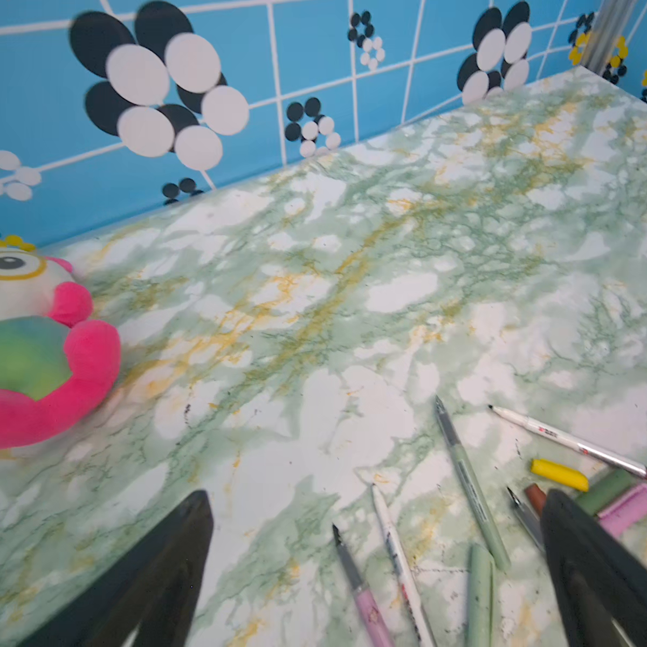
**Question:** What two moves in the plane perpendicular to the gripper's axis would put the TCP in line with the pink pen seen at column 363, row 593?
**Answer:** Move 0.2 inches to the left and 7.3 inches down.

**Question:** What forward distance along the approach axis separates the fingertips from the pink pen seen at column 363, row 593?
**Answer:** 2.9 inches from the fingertips.

